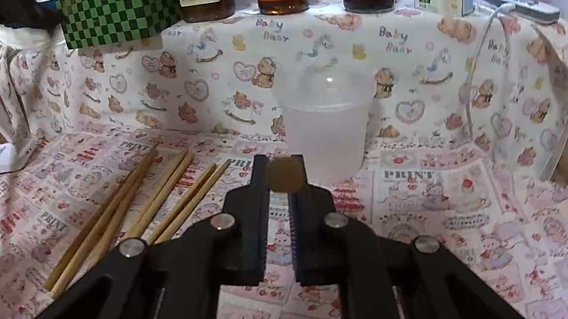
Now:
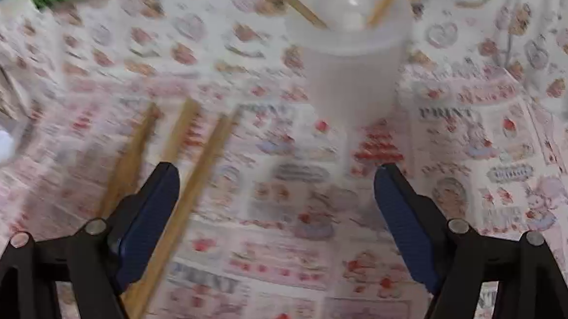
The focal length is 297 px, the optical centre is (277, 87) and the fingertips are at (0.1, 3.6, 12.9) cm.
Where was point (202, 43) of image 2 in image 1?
[205, 105]
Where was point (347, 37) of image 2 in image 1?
[317, 100]
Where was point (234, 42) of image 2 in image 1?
[232, 108]
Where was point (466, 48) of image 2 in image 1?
[434, 123]
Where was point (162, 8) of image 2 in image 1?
[175, 70]
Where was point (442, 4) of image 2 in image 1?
[408, 83]
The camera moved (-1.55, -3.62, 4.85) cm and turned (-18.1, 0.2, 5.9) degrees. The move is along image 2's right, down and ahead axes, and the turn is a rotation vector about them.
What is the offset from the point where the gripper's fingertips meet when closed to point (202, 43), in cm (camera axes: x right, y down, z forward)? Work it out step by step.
In image 1: (205, 105)
Lens distortion: too large to triangulate
Estimated depth: about 31.9 cm
Right of the camera: about -8.3 cm
Down from the camera: about -4.8 cm
Offset = (right, down, depth) - fingertips = (-8.3, -4.8, 31.9) - (0.1, 3.6, 12.9) = (-8.4, -8.4, 19.0) cm
Between the fingers? no
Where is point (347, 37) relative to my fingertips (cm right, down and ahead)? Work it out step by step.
In image 1: (317, 100)
Lens distortion: small
With the camera's turn undone = (317, 100) rotated by (18.1, -0.2, -5.9) degrees = (314, 0)
Disparity in y = 0 - 37 = -37 px
Pixels from centre = 0 - 87 = -87 px
Depth = (focal length * move down - pixels from centre * move ahead) / disparity = (297 * (-3.62) - (-87) * 4.85) / (-37) = (-1075.14 - (-421.95)) / (-37) = -653.19 / (-37) = 17.7 cm
Right of the camera = (x - centre x) * depth / focal length = (347 - 277) * 17.7 / 297 = 4.2 cm
Down from the camera = (y - centre y) * depth / focal length = (37 - 87) * 17.7 / 297 = -3.0 cm
Offset = (right, down, depth) - fingertips = (4.2, -3.0, 17.7) - (0.1, 3.6, 12.9) = (4.1, -6.6, 4.8) cm
Between the fingers? no
